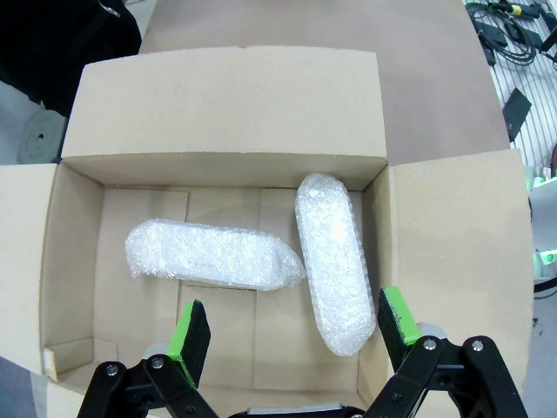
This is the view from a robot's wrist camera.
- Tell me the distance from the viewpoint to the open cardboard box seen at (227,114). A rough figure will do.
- 29 cm
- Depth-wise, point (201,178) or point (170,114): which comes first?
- point (170,114)
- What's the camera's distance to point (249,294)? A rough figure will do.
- 36 cm
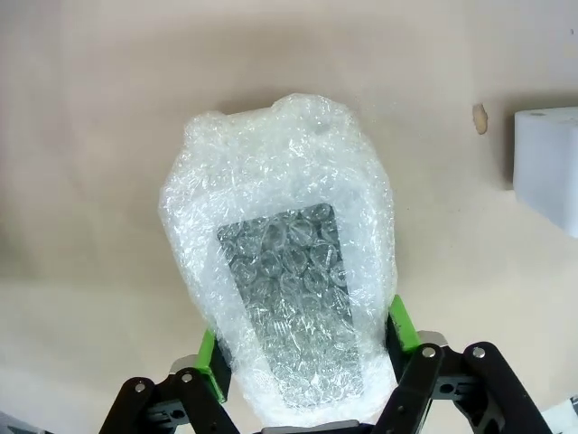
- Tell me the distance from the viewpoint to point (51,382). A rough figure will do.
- 24 cm
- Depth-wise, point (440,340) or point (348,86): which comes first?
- point (440,340)
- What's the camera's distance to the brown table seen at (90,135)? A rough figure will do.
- 14 cm
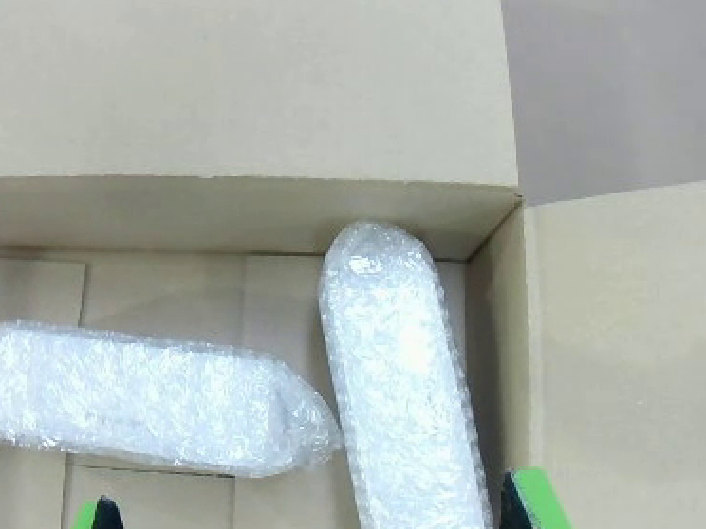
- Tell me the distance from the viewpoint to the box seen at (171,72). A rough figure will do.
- 29 cm
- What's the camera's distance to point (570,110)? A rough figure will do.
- 42 cm
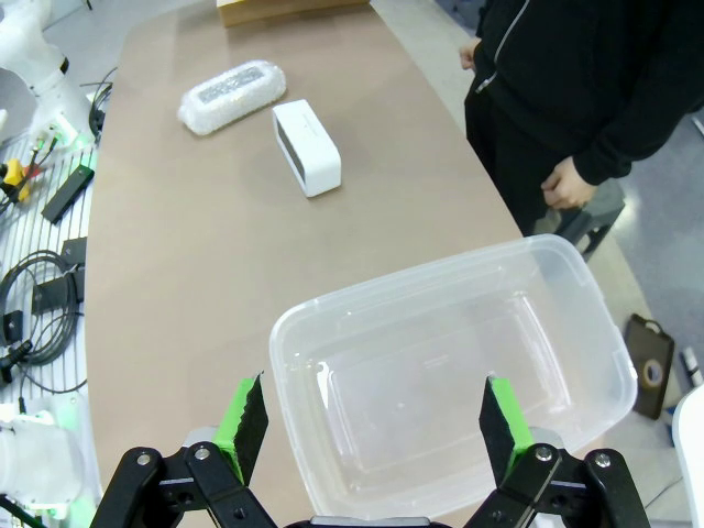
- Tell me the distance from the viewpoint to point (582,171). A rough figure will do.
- 59 cm
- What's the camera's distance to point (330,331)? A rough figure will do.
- 40 cm
